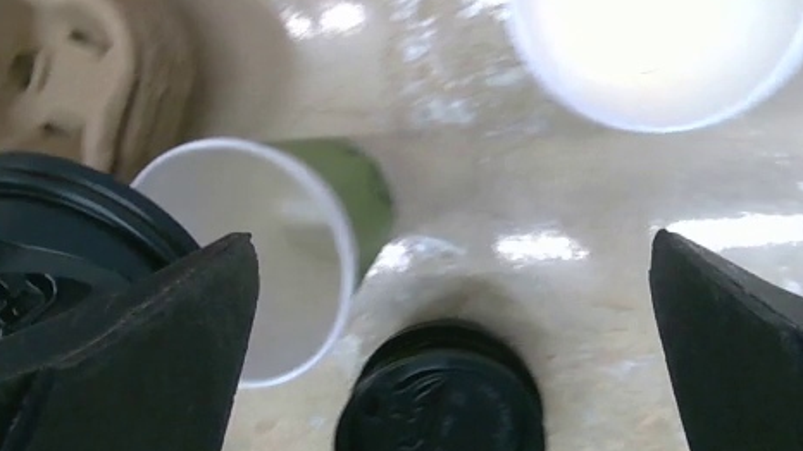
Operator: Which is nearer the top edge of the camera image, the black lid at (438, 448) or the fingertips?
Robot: The fingertips.
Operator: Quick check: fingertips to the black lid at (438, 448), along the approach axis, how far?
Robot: 1.8 cm.
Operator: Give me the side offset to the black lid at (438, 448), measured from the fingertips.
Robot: 0.8 cm to the left.
